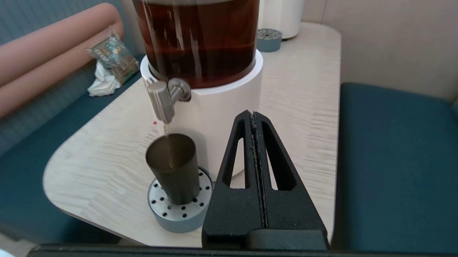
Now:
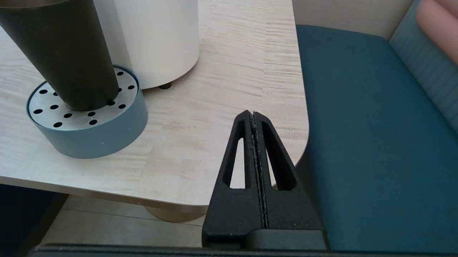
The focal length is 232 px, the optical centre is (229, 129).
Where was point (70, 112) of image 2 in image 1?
[171, 205]
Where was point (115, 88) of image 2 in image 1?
[198, 188]
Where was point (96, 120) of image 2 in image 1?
[186, 214]
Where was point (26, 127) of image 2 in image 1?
[141, 202]
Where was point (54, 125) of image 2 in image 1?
[163, 214]
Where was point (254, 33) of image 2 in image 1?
[300, 124]
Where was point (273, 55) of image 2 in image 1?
[313, 150]
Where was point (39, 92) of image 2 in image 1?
[153, 185]
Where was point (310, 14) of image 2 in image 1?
[363, 73]
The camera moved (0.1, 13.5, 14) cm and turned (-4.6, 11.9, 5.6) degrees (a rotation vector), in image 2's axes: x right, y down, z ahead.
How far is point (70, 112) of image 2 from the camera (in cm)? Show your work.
In image 1: (171, 205)
Lens distortion: small
Corrected for the turn = (171, 205) rotated by (4.6, -11.9, -5.6) degrees = (126, 198)
Shift in y = 198 − 112 = 86 px
Pixels from centre = 198 − 129 = 69 px
Depth = (focal length × move down − pixels from centre × move ahead) ÷ shift = (232 × 13.5 − 69 × 14) ÷ 86 = (3132 − 966) ÷ 86 = 2166 ÷ 86 = 25.2 cm
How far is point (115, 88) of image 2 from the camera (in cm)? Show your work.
In image 1: (198, 188)
Lens distortion: small
Corrected for the turn = (198, 188) rotated by (4.6, -11.9, -5.6) degrees = (153, 176)
Shift in y = 176 − 88 = 88 px
Pixels from centre = 176 − 129 = 47 px
Depth = (focal length × move down − pixels from centre × move ahead) ÷ shift = (232 × 13.5 − 47 × 14) ÷ 88 = (3132 − 658) ÷ 88 = 2474 ÷ 88 = 28.1 cm
